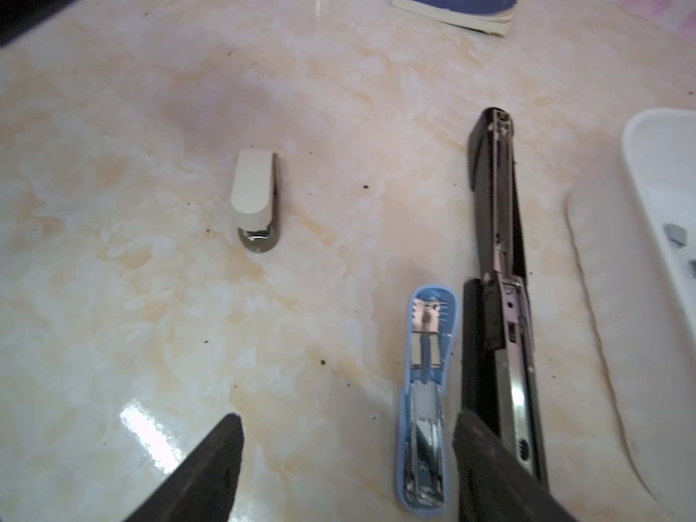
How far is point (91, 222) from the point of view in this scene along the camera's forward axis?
0.653 ft

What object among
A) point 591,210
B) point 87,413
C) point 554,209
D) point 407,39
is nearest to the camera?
point 87,413

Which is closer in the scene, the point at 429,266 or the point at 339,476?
the point at 339,476

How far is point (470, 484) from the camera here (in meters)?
0.08

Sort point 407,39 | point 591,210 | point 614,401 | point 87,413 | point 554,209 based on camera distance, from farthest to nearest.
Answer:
point 407,39, point 554,209, point 591,210, point 614,401, point 87,413

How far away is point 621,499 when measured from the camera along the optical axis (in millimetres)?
166

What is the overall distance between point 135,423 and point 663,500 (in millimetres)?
288

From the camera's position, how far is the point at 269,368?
0.575 feet

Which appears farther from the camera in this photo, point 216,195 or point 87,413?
point 216,195

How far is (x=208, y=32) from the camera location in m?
0.28

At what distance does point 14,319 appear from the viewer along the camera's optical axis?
0.17m

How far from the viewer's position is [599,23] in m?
0.35

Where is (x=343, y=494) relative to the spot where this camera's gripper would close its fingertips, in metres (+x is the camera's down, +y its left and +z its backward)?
(0.067, 0.001, -0.062)

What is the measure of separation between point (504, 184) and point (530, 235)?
4.9 cm

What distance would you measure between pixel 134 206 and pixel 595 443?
333 mm

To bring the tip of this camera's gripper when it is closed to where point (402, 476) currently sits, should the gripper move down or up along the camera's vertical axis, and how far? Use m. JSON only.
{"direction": "down", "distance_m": 0.058}

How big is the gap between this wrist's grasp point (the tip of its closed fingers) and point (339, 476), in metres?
0.09

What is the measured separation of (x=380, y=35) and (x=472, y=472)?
354 millimetres

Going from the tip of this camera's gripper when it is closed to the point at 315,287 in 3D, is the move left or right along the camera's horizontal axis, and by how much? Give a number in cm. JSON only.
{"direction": "left", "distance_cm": 2.0}

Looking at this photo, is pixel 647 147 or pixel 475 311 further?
pixel 647 147

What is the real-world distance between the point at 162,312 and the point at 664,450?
287mm

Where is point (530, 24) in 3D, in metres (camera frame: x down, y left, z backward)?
(-0.256, -0.211, -0.337)

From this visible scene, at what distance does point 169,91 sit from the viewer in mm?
249

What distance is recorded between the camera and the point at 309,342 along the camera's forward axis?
0.18 m

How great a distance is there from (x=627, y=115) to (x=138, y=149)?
1.477 feet

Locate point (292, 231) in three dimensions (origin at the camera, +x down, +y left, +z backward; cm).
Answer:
(-2.0, 3.9, -21.1)

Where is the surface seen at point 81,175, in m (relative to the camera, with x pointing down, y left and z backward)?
(-0.059, 0.193, -0.212)
